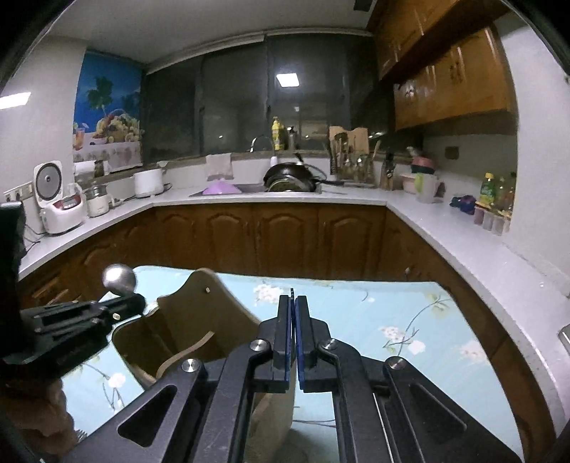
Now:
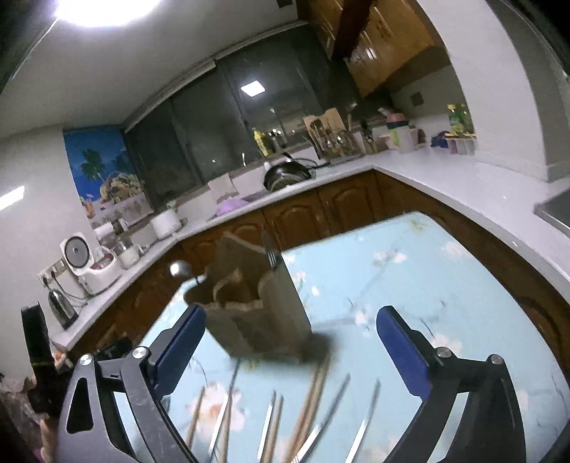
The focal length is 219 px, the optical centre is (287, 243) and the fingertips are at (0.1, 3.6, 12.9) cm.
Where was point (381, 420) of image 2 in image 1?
out of view
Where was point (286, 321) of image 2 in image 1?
[271, 424]
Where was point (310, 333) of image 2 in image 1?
[288, 429]
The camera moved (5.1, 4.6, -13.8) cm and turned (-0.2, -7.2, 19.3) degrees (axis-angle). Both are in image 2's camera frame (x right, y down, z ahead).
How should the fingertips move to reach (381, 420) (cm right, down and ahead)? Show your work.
In image 1: out of view, so can't triangulate
Depth by eye ≈ 14.9 cm
Right of the camera ≈ 9.3 cm
Down from the camera ≈ 17.6 cm
Offset = (right, down, depth) − fingertips = (9.3, 17.6, 14.9) − (0.1, 3.6, 12.9) = (9.2, 14.0, 2.0) cm
If I closed now, would that point be between the fingertips? no
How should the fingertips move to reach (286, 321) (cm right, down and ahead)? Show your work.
In image 1: (271, 424)
Lens distortion: too large to triangulate
Depth by eye ≈ 25.0 cm
Right of the camera ≈ -0.1 cm
Down from the camera ≈ 9.3 cm
Offset = (right, down, depth) − fingertips = (-0.1, 9.3, 25.0) − (0.1, 3.6, 12.9) = (-0.2, 5.7, 12.1) cm
If I closed now, would that point be between the fingertips? no
